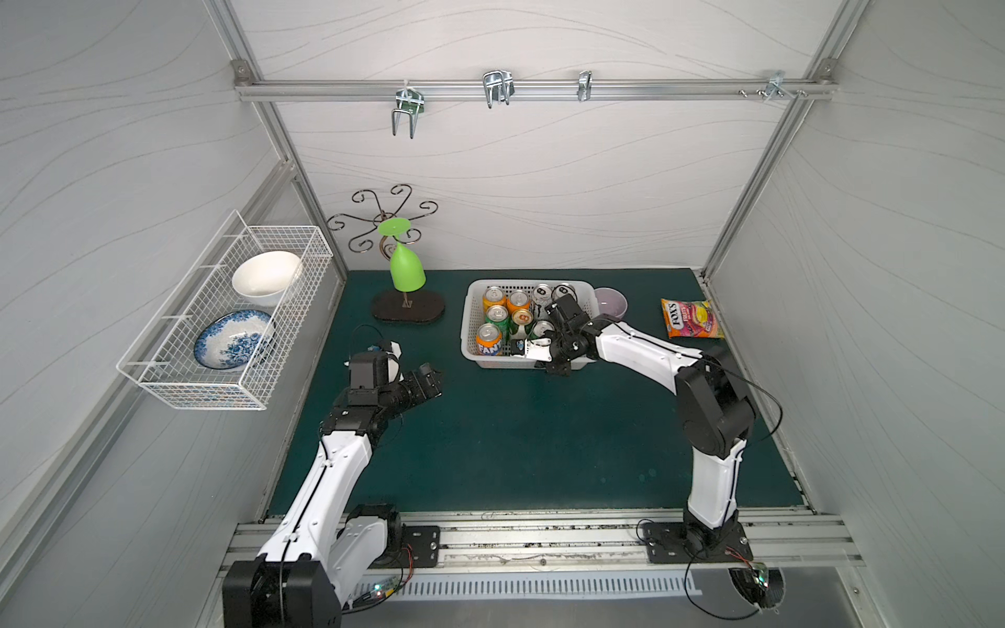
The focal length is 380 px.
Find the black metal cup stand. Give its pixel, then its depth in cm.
(411, 306), 113.8 cm
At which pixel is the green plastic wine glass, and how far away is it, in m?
(408, 275), 0.955 m
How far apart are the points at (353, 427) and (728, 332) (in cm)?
107.6
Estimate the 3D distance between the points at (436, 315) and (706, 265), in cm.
89.3
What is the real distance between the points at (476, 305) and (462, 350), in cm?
18.5
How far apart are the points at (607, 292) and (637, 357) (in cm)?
55.1
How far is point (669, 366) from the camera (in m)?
0.557
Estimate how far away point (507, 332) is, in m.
1.010
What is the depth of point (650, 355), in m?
0.598
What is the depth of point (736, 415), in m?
0.531
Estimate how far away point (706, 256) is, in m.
1.248
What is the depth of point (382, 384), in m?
0.657
